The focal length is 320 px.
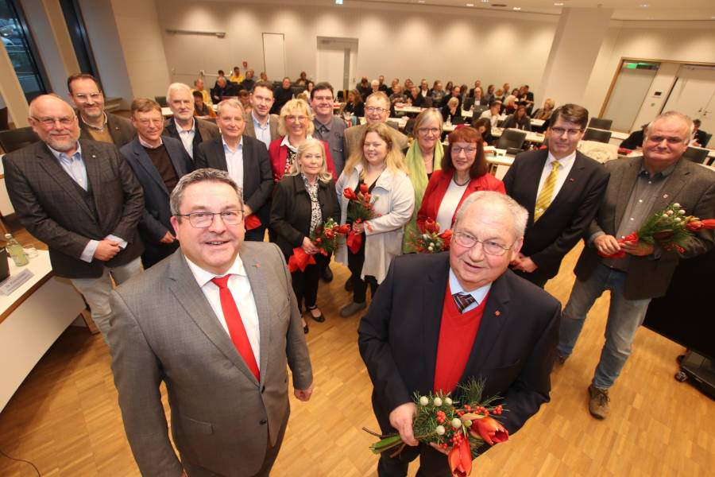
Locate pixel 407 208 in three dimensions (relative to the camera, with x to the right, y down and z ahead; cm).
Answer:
(43, -25, 270)

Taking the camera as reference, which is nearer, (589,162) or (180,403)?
(180,403)

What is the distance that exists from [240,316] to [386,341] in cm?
70

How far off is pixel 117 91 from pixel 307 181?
1180 cm

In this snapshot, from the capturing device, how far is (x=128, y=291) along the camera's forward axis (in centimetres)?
109

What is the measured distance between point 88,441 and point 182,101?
2.86m

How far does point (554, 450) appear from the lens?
2.29 meters

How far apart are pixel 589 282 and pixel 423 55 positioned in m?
14.1

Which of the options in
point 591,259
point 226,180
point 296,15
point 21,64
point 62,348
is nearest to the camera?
point 226,180

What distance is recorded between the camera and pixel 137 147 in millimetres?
2584

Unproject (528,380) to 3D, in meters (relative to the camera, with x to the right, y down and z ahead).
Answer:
(0.73, 0.61, 1.37)

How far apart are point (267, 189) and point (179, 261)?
186 cm

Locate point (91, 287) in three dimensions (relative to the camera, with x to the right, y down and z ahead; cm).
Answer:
(-201, 37, 241)

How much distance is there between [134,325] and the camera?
1.07 m

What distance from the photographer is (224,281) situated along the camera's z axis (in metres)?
1.24

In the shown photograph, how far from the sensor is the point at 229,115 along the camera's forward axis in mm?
2711

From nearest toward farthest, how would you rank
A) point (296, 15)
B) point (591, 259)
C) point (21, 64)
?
point (591, 259)
point (21, 64)
point (296, 15)

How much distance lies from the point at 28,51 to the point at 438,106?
11.4 meters

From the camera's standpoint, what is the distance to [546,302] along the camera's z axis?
1.30 metres

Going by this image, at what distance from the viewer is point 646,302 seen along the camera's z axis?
7.38 feet

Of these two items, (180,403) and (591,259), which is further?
(591,259)

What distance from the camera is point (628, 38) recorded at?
488 inches

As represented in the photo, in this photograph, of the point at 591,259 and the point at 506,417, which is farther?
the point at 591,259
